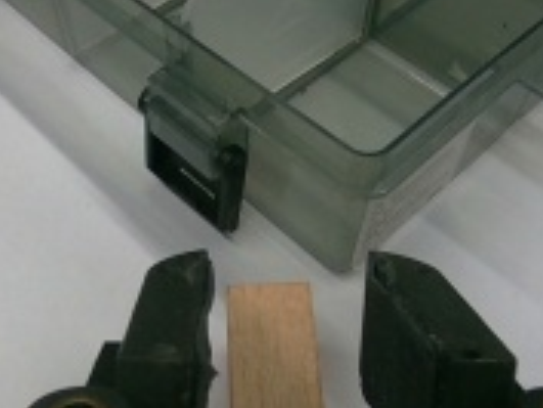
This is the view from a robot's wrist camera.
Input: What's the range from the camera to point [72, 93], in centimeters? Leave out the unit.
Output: 17.7
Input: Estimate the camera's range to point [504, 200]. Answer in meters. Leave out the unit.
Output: 0.160
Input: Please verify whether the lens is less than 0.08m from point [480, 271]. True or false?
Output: False.
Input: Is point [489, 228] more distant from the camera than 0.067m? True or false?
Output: True.
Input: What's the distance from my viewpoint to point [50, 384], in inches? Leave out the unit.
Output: 5.0
